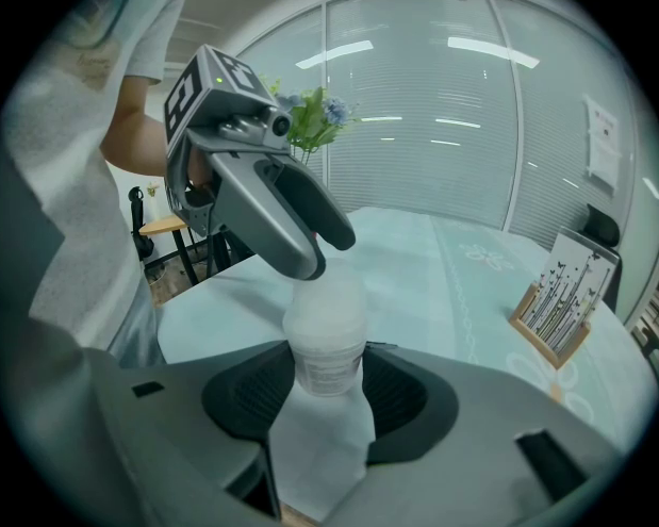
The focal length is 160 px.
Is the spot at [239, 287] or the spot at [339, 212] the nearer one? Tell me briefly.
The spot at [339, 212] is in front.
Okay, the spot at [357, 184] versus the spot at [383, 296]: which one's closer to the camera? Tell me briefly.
The spot at [383, 296] is in front.
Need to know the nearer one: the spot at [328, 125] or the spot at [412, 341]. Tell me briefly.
The spot at [412, 341], I think.
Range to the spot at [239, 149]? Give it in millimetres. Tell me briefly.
Approximately 84mm.
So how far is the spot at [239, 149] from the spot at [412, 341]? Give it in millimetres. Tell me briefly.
roughly 222mm
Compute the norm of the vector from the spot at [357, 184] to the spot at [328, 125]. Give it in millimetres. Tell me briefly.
The distance is about 800mm.
